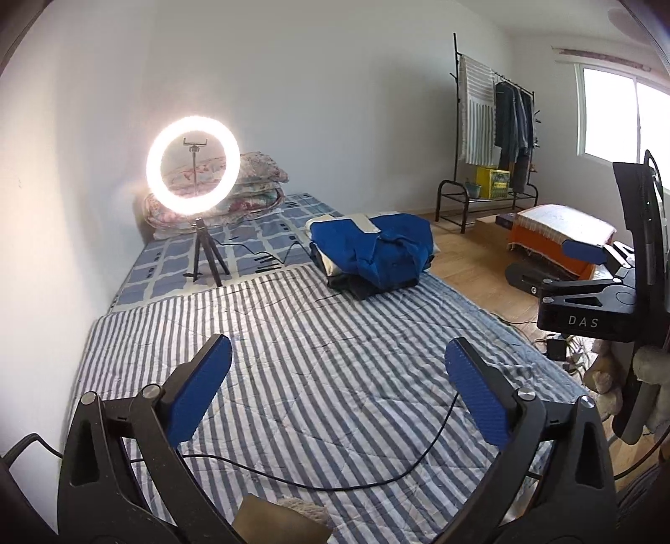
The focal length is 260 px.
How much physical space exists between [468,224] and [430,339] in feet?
6.035

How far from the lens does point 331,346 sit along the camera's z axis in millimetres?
486

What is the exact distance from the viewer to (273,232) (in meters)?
1.095

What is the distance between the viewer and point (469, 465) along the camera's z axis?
0.782ft

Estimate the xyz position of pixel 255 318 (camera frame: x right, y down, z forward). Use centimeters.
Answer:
(-18.6, 12.5, 56.9)

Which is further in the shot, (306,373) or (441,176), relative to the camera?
(441,176)

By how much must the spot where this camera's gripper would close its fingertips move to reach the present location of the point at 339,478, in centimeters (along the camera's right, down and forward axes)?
(0.5, 24.4, 12.0)

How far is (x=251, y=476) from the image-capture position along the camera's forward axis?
0.240 meters

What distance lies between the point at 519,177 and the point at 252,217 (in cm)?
246.5

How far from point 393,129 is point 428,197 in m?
0.725

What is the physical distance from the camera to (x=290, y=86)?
142.4 cm

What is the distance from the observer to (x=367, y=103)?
166.6 cm

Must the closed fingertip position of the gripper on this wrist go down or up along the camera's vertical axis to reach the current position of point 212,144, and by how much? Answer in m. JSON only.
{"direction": "up", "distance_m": 0.365}

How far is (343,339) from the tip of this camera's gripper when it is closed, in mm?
389

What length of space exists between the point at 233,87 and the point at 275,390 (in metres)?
1.726

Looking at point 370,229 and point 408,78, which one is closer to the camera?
point 370,229

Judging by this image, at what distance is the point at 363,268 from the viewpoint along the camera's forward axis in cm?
60.4

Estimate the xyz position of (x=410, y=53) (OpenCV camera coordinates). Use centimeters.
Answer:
(62.7, -178.5, 155.9)

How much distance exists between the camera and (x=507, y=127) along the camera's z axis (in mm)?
1688

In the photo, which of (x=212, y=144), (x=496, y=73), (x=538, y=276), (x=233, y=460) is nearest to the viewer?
(x=538, y=276)

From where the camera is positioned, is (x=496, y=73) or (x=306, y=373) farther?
(x=496, y=73)

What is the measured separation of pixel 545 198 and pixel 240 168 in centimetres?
325.7

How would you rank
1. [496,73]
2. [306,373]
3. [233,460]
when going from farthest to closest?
[496,73] > [306,373] > [233,460]

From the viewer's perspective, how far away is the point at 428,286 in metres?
0.654

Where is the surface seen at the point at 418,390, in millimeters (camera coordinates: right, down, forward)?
(138, 209, 377)

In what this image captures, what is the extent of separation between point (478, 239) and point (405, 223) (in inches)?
57.07

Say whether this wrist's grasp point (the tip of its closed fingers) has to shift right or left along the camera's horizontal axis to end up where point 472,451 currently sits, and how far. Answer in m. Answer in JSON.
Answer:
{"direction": "right", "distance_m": 0.195}
